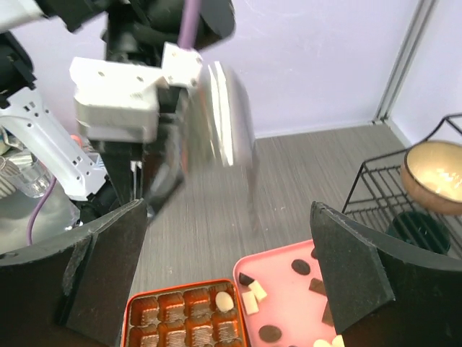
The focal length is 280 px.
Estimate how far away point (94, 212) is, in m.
0.511
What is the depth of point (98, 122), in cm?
15.4
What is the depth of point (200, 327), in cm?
47.2
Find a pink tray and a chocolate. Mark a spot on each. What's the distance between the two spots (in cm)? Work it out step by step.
Pink tray: pixel (291, 307), depth: about 48.8 cm
Chocolate: pixel (300, 267), depth: about 53.0 cm
Gap in the image plane: about 6.2 cm
Depth gap = 53.0 - 48.8 = 4.2 cm
Straight-line distance = sqrt(gap in the image plane^2 + depth gap^2) = sqrt(6.2^2 + 4.2^2) = 7.5 cm
